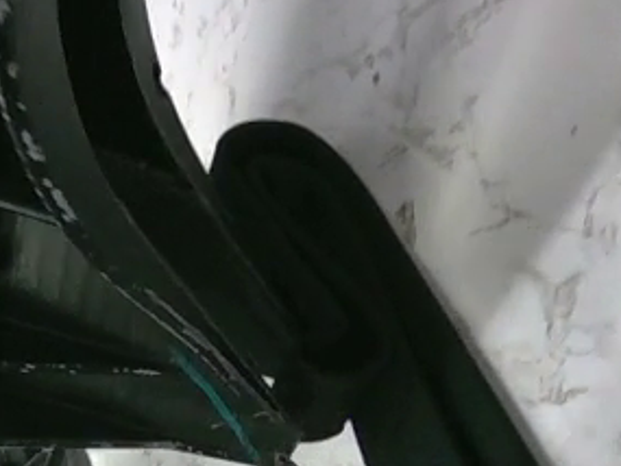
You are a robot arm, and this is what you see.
viewer distance to point (539,207) - 18.4 centimetres
far object point (260,42) vs point (336,334) - Point (260,42)
estimated depth of point (144,310) - 16.7 centimetres
